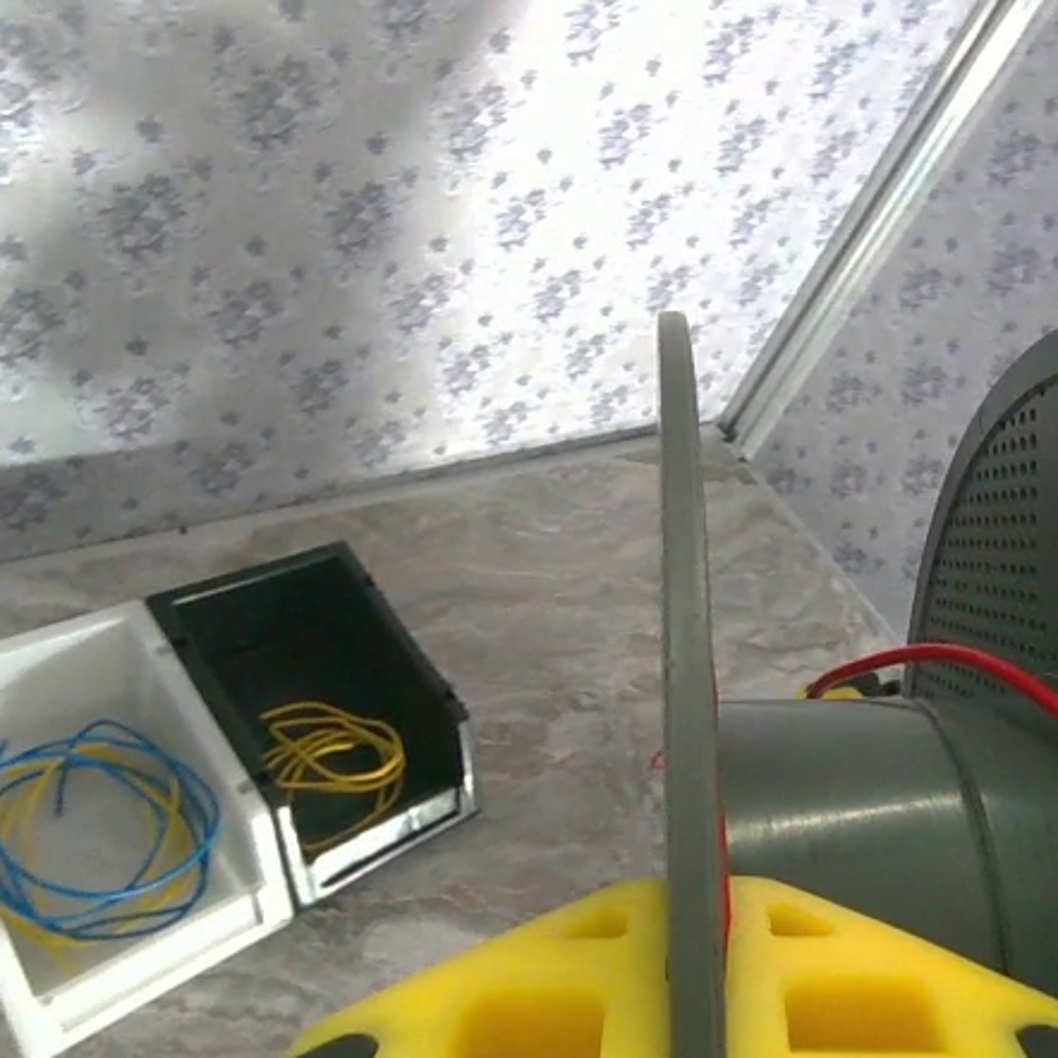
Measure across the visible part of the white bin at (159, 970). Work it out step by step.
Physical size ~ 18.5 cm
Opposite edges: (8, 639), (169, 987)
Apparent size = sqrt((169 - 8)**2 + (987 - 639)**2) = 383 px
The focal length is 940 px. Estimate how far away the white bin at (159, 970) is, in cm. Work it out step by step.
Depth = focal length * physical size / apparent size = 940 * 18.5 / 383 = 45.4 cm
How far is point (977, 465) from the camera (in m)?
0.186
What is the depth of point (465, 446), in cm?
77.9
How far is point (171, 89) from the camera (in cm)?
42.6
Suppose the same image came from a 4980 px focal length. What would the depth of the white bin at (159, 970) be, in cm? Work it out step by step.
Depth = focal length * physical size / apparent size = 4980 * 18.5 / 383 = 240.5 cm
